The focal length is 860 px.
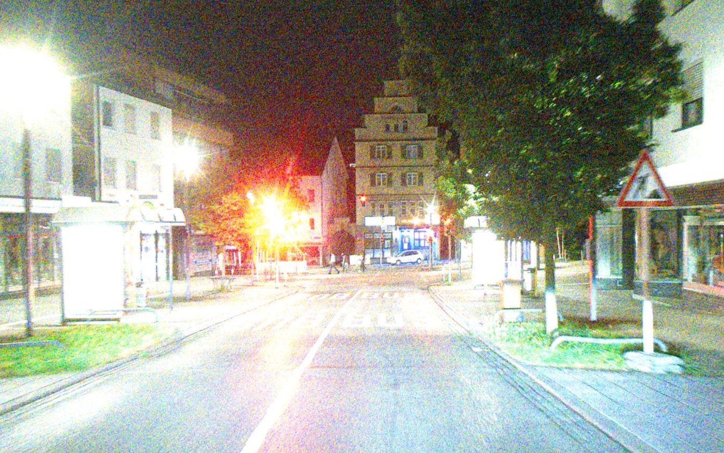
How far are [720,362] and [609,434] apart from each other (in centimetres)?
436

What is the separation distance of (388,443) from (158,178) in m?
45.8

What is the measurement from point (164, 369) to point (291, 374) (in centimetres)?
244

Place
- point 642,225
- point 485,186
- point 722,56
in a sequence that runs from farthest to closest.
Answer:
point 642,225
point 722,56
point 485,186

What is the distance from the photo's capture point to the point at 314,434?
25.1 feet

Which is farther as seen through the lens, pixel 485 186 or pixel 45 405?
pixel 485 186

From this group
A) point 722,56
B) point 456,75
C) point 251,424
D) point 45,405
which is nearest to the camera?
point 251,424

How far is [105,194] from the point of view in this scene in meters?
44.4

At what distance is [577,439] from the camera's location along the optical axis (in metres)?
7.31

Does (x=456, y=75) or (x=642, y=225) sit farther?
(x=642, y=225)

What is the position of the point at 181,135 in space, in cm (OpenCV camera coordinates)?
(-1186, -564, 5718)

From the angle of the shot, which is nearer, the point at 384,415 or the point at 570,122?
the point at 384,415

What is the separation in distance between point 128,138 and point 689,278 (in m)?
31.7

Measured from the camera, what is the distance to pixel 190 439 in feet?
25.0

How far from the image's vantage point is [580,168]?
562 inches

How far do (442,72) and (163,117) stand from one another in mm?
39459

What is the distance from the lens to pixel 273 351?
49.4ft

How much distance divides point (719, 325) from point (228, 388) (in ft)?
34.3

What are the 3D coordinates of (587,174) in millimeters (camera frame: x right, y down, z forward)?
(3635, -802, 13842)

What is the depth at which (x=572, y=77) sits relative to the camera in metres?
13.2

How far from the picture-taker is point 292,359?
44.2 feet

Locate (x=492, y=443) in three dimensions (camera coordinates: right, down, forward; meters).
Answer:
(1.10, 1.75, 7.24)

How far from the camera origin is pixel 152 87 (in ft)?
175
